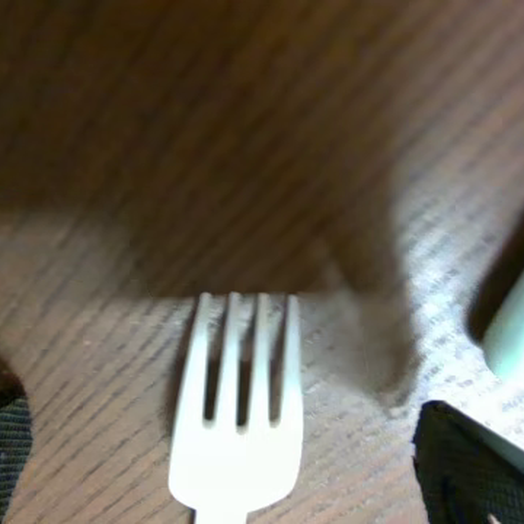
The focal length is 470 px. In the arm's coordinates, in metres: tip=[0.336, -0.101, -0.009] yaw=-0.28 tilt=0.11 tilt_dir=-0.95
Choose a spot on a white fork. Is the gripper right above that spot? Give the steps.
White fork: at (233, 460)
Where the gripper would land: (217, 433)
Offset right in the picture: about 0.003 m
Offset up in the picture: about -0.003 m
Picture right, in the arm's axes = (cos(yaw), sin(yaw)) = (cos(-0.28), sin(-0.28)) = (0.961, -0.276)
Picture up, in the arm's axes = (-sin(yaw), cos(yaw)) = (0.276, 0.961)
Move = offset right * picture right + offset up * picture up = 0.003 * (0.961, -0.276) + (-0.003) * (0.276, 0.961) = (0.002, -0.004) m
Goal = tip + move = (0.336, -0.101) + (0.002, -0.004) = (0.338, -0.105) m
Length of the move = sqrt(0.002^2 + (-0.004)^2) = 0.004 m
Lined up (within 0.02 m)? 0.004 < 0.02, so yes
